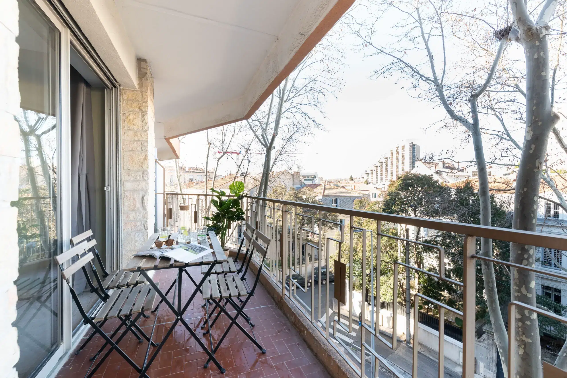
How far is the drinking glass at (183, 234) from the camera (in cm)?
231.1
